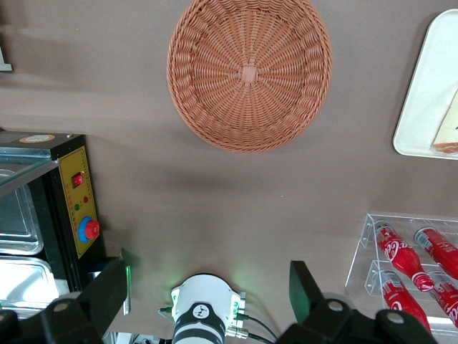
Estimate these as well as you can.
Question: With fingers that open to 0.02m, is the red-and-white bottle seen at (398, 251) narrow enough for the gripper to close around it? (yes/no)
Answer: no

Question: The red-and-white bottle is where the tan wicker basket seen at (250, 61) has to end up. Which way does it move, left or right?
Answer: right

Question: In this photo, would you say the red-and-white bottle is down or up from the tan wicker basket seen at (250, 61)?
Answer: down

